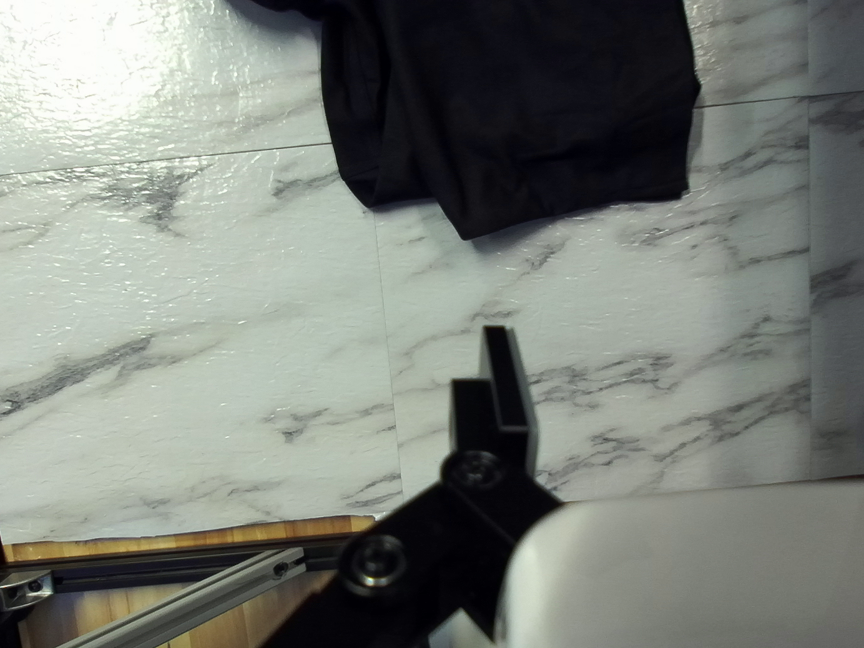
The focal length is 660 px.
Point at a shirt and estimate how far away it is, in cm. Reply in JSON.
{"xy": [538, 113], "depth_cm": 45.0}
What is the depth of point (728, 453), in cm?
49.1
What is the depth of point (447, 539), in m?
0.10
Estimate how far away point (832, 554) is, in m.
0.07
